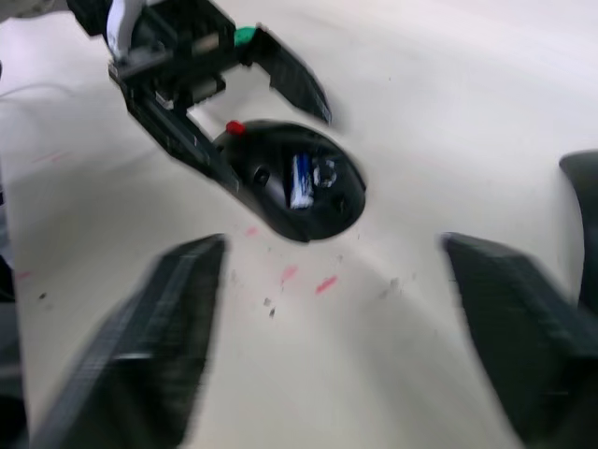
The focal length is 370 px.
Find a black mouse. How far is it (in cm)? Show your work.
Location: (260, 161)
Edge pixels: (231, 122), (350, 226)
Size in the image = √((350 − 231)² + (226 − 122)²) = 158 px
Physical size ≈ 9.5 cm
Depth = focal length × physical size ÷ size in the image = 370 × 9.5 ÷ 158 = 22.2 cm
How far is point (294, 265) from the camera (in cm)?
20.2
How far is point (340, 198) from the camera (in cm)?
20.1
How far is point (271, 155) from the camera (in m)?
0.21
